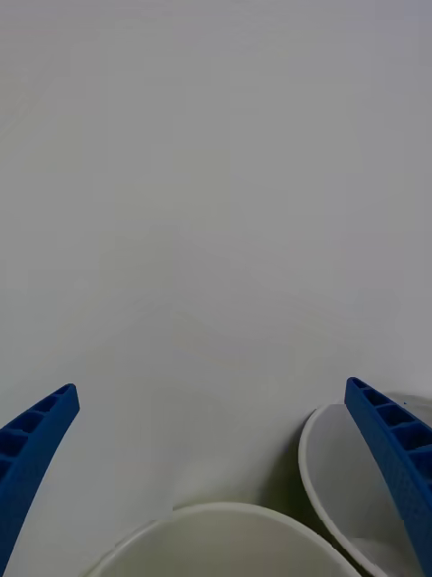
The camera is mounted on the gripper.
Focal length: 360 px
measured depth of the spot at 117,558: 23.7cm
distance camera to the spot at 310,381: 32.5cm
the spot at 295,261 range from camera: 28.0cm
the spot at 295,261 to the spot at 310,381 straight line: 11.8cm
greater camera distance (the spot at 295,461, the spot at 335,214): The spot at 295,461
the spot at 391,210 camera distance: 32.7cm
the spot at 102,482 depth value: 22.0cm
